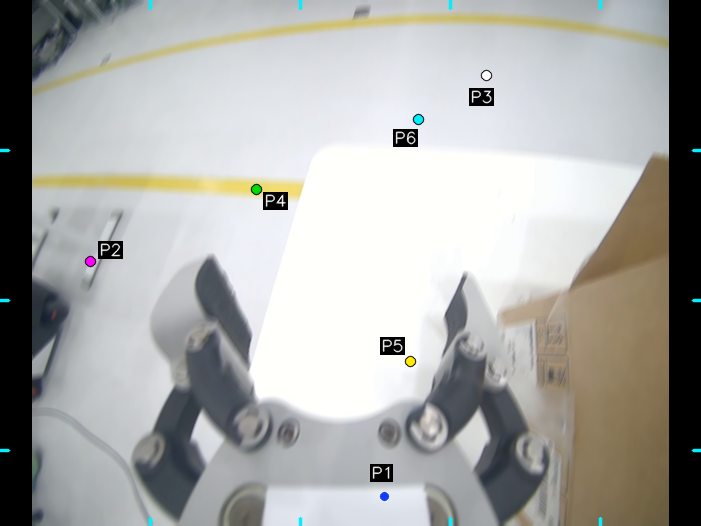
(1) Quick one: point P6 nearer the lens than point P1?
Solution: no
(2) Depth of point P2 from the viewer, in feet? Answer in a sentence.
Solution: The depth is 4.2 ft.
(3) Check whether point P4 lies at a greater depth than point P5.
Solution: yes
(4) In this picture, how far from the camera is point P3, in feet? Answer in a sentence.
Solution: It's about 4.2 ft away.
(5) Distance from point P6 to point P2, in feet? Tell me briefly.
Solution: Roughly 6.6 ft.
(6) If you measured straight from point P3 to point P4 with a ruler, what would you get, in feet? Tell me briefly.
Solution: Looks like 4.8 ft.
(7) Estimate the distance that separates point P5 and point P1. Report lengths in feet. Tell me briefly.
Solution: Somewhere around 1.1 ft.
